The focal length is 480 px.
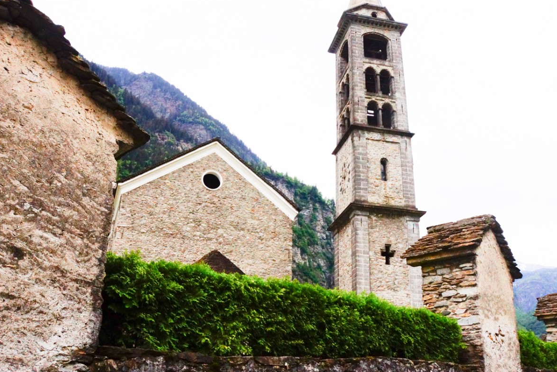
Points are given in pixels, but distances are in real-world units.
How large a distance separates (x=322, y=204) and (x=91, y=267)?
70.9 m

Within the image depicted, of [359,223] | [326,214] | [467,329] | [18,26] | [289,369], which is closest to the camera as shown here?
[18,26]

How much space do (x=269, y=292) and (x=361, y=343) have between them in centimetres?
152

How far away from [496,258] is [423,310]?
2.26m

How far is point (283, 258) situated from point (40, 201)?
10.4m

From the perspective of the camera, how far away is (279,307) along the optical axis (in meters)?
5.22

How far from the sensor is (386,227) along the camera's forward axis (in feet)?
64.8

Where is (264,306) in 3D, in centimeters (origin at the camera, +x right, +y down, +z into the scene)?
(-14, 126, 509)

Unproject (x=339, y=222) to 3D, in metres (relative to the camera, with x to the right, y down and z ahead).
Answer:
(2.71, 1.61, 21.39)

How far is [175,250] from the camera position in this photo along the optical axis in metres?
12.9

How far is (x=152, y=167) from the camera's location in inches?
530

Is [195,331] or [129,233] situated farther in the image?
[129,233]

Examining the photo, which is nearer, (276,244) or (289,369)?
(289,369)

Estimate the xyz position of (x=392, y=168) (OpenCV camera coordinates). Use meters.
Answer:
(4.96, -0.76, 21.00)

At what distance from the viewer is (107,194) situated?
4.41m

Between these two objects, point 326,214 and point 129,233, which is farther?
point 326,214

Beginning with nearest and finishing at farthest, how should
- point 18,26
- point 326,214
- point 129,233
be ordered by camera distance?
point 18,26 < point 129,233 < point 326,214

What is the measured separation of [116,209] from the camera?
12.9 metres

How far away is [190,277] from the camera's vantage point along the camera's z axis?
462 cm

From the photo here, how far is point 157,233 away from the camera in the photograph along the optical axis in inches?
506

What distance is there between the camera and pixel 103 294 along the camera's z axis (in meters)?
4.20

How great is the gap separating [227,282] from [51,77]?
247cm

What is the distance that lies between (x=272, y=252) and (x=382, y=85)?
13435 millimetres
